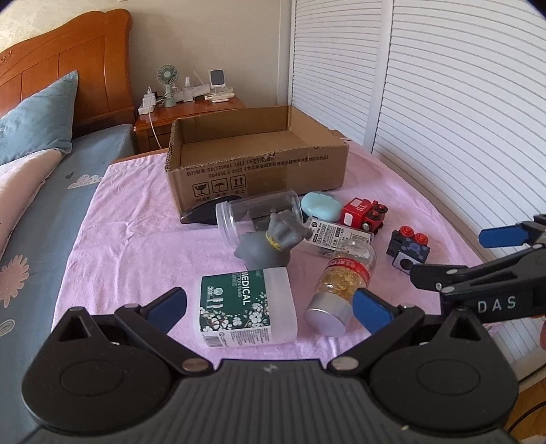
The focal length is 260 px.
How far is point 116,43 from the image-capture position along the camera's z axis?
739 millimetres

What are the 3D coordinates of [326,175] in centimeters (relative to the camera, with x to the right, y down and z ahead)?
(8.3, -7.9, 35.9)

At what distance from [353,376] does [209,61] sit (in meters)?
1.417

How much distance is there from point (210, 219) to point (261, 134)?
0.968 ft

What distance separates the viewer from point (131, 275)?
0.857 ft

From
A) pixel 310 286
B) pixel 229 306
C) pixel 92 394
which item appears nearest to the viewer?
pixel 92 394

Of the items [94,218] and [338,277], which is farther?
[94,218]

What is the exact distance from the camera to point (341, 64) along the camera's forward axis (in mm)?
798

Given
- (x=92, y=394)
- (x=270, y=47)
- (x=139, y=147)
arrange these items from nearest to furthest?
(x=92, y=394)
(x=139, y=147)
(x=270, y=47)

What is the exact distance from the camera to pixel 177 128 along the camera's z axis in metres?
0.456

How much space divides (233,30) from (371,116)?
901mm

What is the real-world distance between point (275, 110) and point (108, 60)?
35.98 inches

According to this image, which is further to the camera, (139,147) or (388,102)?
(139,147)

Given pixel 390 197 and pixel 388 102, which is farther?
pixel 388 102

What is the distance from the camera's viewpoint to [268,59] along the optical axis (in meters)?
1.181

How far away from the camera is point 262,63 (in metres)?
1.189

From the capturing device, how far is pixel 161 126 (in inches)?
34.64

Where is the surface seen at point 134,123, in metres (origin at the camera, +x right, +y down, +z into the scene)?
(-0.625, -0.490, 0.977)

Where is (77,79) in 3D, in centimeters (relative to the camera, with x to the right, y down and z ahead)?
(-87.0, -67.8, 74.2)

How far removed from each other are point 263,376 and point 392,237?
10.67 inches

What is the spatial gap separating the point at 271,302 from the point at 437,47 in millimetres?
646

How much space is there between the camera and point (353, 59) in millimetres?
721

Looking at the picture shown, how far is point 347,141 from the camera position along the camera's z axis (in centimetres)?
54.4
